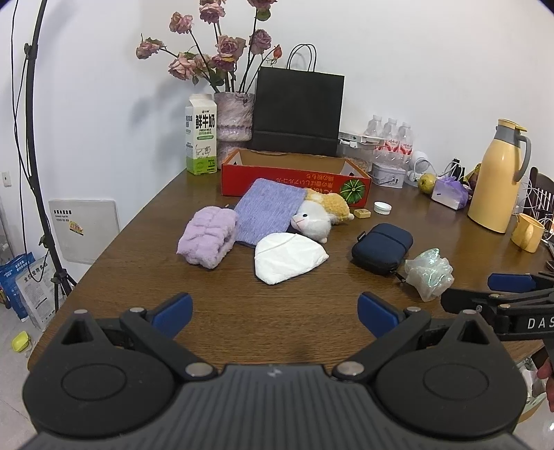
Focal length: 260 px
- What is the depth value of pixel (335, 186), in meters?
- 0.540 meters
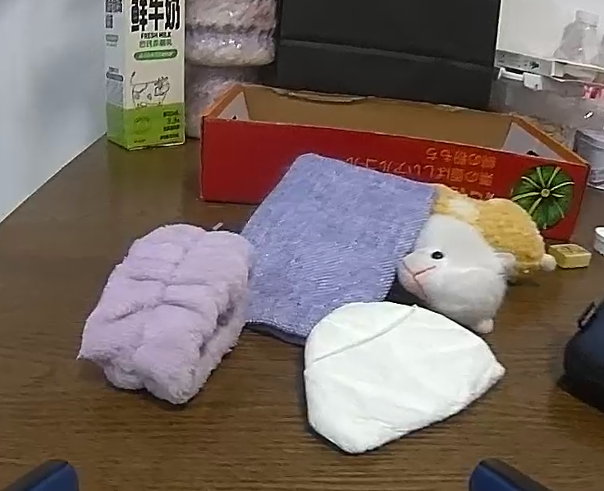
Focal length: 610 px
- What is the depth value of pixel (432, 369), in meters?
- 0.277 meters
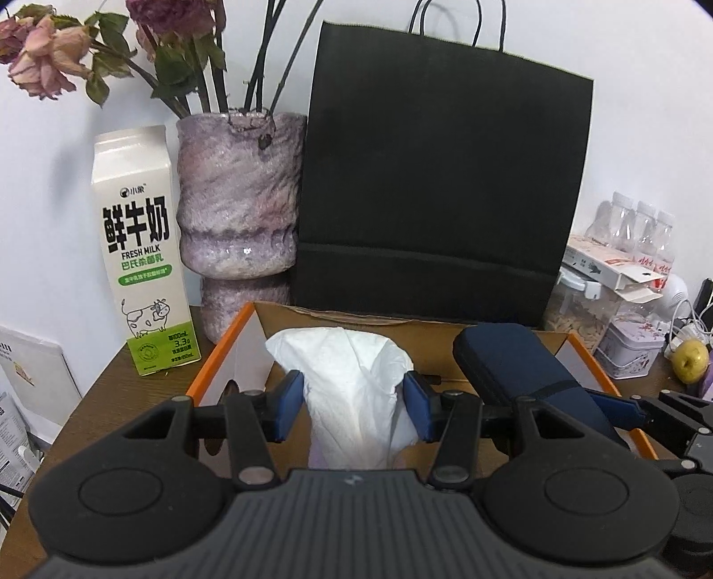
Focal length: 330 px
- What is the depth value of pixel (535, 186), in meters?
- 0.250 meters
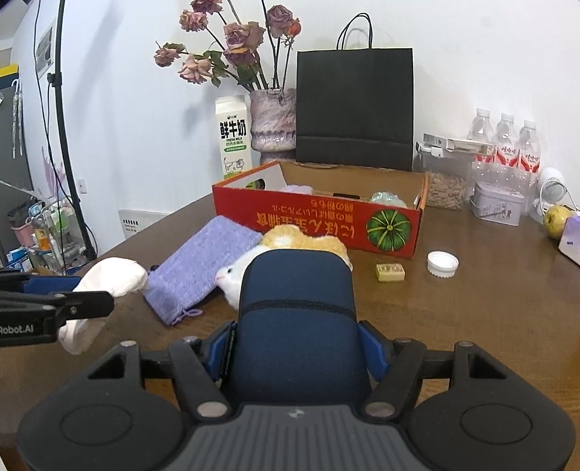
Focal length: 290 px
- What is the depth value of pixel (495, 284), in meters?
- 0.284 meters
